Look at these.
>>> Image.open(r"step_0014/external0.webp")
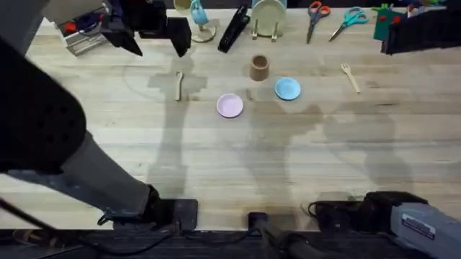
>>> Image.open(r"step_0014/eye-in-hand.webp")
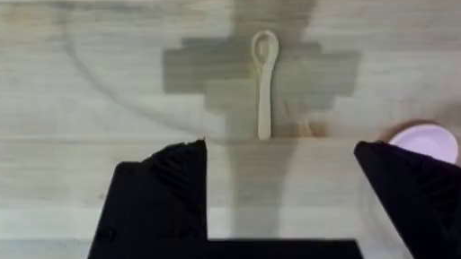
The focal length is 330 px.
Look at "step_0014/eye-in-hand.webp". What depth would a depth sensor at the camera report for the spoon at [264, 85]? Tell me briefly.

32.5 cm.

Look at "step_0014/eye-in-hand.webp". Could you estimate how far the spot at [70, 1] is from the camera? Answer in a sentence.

The spot at [70, 1] sits about 28.0 cm away.

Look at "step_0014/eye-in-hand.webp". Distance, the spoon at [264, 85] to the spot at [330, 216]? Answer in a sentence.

I'd say 18.6 cm.

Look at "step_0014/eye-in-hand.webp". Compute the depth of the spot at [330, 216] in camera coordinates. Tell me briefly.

Maybe 40.0 cm.

